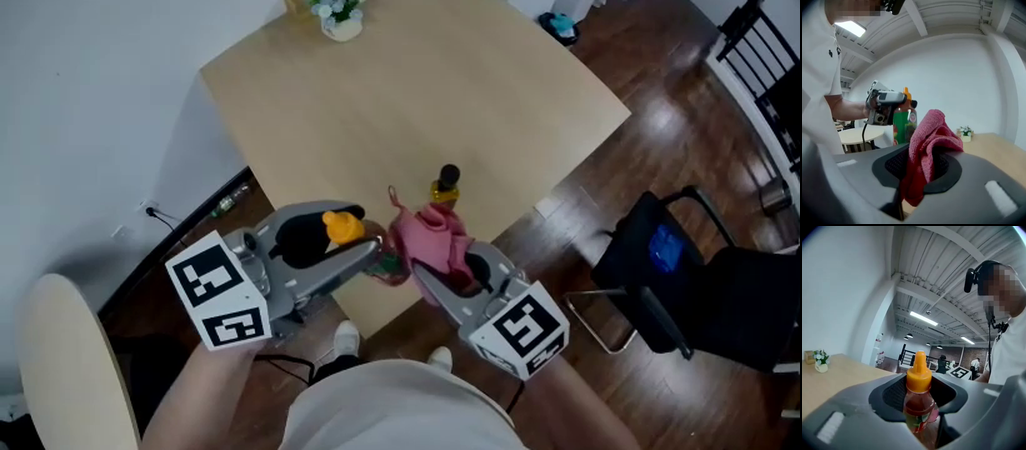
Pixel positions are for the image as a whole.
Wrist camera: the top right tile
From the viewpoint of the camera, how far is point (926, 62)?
1.021 meters

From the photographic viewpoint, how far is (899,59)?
1.287 meters

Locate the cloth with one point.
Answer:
(927,136)

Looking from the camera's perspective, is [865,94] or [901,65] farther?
[865,94]

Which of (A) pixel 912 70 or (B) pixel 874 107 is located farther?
(A) pixel 912 70

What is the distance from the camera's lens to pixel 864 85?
1930 millimetres

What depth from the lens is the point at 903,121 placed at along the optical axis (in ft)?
0.404

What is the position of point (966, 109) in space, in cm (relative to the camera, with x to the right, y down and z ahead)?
(74.7, -3.2, 78.7)

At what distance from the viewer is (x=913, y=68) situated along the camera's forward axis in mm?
1136

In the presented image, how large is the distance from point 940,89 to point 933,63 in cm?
50.6

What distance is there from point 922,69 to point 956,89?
70.1 cm

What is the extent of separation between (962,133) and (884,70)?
6.749ft

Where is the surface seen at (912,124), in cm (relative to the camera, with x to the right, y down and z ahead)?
(-0.4, 2.4, 12.6)

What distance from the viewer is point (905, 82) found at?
1.220 meters

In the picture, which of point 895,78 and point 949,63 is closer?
point 949,63

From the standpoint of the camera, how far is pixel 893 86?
1.360 m

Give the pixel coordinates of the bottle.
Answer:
(904, 121)

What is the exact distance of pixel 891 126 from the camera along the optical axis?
1397 millimetres

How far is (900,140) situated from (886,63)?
2.070m
